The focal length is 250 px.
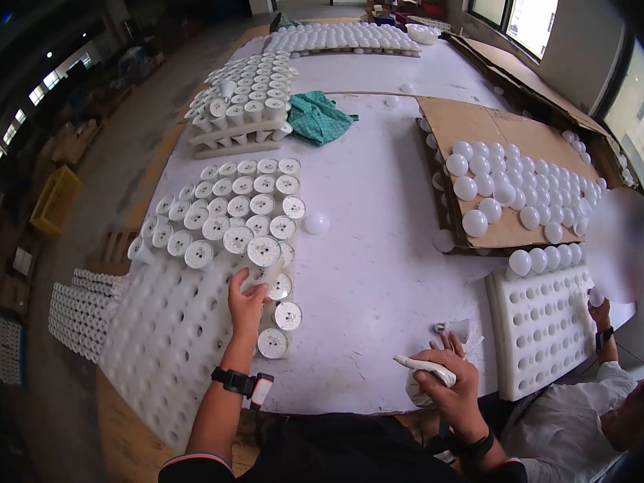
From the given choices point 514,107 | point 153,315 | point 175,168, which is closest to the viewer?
point 153,315

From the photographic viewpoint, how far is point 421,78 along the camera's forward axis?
115.6 cm

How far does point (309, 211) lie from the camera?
739mm

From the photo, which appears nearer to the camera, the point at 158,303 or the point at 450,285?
the point at 158,303

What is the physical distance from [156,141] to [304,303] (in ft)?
8.53

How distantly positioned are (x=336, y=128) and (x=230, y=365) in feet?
2.71

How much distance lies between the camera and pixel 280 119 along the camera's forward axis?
2.469 ft

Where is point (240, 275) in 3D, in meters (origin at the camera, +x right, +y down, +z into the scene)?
(-0.162, 0.068, 0.470)

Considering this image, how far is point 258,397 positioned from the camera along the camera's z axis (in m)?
0.34

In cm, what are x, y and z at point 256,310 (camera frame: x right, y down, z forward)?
(-11.5, 12.2, 41.6)

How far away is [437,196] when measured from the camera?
71.8 centimetres

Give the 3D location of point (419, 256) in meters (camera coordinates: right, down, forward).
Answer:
(0.270, 0.042, 0.649)

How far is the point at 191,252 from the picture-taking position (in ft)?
1.58

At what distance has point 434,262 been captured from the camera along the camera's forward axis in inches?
25.04

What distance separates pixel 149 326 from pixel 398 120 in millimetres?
1107

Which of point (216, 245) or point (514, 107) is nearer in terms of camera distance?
point (216, 245)

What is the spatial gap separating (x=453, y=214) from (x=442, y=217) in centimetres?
7.6

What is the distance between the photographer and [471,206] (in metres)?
0.55

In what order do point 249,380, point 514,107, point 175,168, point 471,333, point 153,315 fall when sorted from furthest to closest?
point 514,107 → point 175,168 → point 471,333 → point 153,315 → point 249,380

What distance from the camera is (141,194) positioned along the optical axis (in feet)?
5.86

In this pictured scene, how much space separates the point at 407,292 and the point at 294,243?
337 mm

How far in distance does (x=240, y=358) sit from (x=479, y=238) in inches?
22.53

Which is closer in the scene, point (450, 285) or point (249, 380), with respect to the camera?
point (249, 380)
